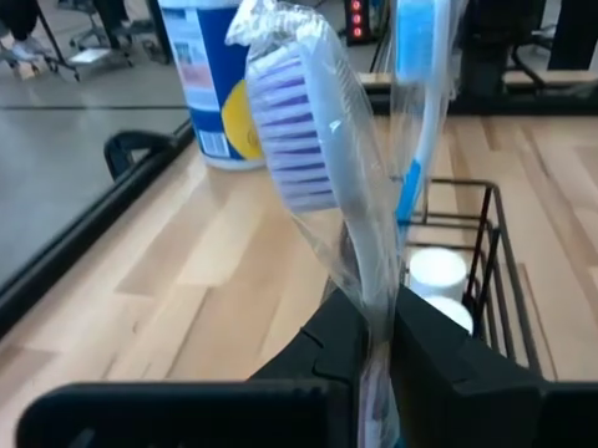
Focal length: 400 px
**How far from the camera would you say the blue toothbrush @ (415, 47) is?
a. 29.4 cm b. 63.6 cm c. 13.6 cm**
c

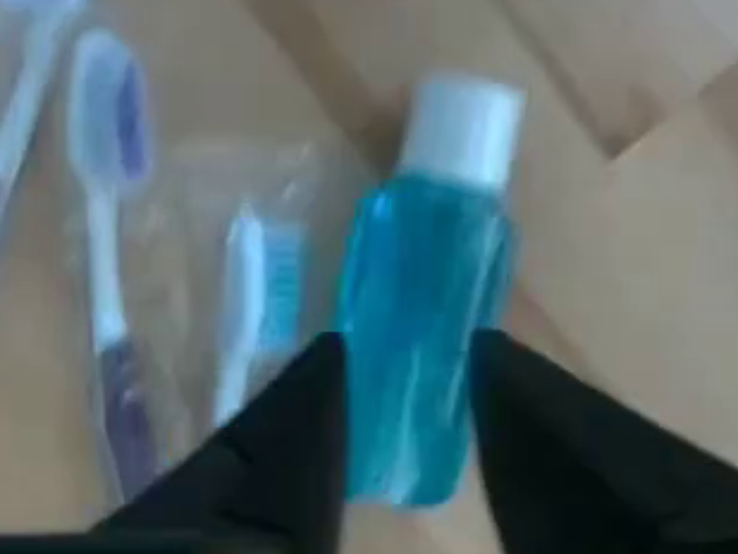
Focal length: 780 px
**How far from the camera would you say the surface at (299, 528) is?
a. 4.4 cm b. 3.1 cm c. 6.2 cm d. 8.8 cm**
c

